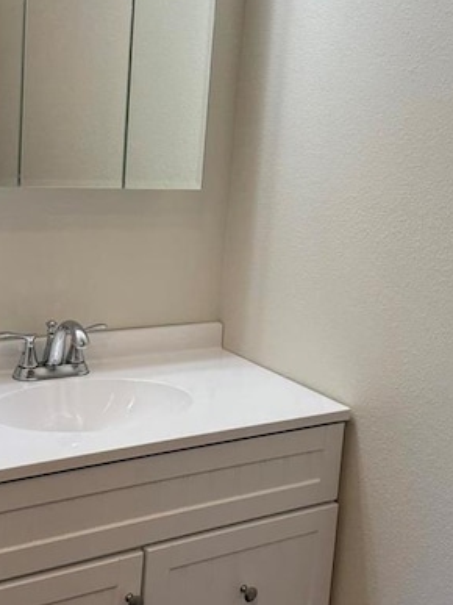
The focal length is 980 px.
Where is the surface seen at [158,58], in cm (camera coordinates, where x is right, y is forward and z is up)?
(-14, 206, 52)

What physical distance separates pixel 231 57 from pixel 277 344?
651 mm

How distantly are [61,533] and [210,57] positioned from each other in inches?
42.6

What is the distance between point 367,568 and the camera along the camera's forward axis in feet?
6.29

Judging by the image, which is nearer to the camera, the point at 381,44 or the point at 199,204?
the point at 381,44

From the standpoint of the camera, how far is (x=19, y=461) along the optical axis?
60.1 inches

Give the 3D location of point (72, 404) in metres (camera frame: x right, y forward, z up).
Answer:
(-0.31, 1.99, -0.21)

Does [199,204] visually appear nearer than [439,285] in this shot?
No

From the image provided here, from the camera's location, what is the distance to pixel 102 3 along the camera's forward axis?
1972 millimetres

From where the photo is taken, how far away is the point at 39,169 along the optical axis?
1.96 metres

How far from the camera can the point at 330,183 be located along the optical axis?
1.96m

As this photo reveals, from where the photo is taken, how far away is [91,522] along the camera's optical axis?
162 centimetres

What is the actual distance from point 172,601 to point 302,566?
305mm

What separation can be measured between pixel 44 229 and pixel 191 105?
1.38 feet

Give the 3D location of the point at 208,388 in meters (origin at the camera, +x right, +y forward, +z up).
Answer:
(-0.04, 2.00, -0.17)

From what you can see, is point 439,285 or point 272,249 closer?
point 439,285

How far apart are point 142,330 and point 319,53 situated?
2.37ft

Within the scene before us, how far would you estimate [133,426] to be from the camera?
1741 mm

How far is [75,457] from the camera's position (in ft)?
5.13

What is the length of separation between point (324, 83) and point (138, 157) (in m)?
0.42

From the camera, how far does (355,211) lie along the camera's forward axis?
6.23 ft
